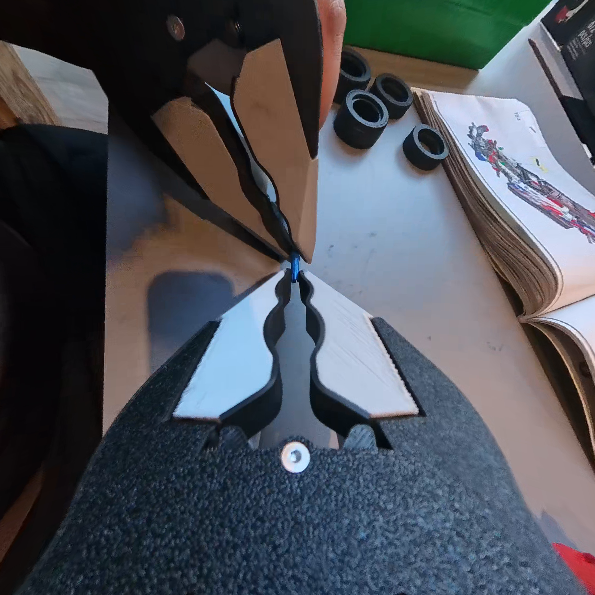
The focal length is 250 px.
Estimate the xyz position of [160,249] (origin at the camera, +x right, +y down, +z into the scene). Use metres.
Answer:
(-0.084, -0.030, 0.154)

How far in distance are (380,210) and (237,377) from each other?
194mm

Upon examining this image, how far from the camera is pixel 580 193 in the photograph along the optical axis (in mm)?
287

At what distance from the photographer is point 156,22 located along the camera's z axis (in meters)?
0.087

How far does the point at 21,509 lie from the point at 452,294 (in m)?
0.346

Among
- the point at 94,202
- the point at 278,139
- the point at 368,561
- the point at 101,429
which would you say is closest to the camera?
the point at 368,561

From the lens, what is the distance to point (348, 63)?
0.762ft

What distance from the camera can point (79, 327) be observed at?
20.6 cm

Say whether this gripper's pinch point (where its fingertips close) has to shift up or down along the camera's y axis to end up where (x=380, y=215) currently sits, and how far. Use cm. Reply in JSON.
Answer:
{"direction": "up", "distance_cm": 5.6}

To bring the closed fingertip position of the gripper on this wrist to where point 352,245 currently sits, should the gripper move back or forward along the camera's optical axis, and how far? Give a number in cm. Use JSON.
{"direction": "forward", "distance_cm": 4.4}

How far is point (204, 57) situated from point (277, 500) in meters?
0.148

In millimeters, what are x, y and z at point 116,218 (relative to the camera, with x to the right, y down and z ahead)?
(-110, -48, 151)

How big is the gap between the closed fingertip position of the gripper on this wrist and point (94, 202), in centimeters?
23.0

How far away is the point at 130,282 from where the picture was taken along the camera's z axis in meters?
0.144

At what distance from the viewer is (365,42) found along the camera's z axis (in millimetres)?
266

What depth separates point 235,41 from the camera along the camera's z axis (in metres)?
0.090

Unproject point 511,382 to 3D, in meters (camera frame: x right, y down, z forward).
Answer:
(0.174, 0.069, 0.203)

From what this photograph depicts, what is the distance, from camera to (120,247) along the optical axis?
5.81 inches

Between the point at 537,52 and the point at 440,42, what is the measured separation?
285mm

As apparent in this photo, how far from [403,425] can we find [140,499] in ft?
0.189

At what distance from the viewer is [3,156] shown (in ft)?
0.752

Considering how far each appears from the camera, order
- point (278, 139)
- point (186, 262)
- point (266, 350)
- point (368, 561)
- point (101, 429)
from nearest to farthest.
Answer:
point (368, 561), point (266, 350), point (278, 139), point (186, 262), point (101, 429)

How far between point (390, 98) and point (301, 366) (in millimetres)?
261

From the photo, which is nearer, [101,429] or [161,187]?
[161,187]

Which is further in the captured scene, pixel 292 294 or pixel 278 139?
pixel 292 294

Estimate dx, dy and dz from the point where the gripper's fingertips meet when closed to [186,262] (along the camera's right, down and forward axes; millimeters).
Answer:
(-69, -8, 3)

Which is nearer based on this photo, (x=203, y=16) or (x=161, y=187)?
(x=203, y=16)
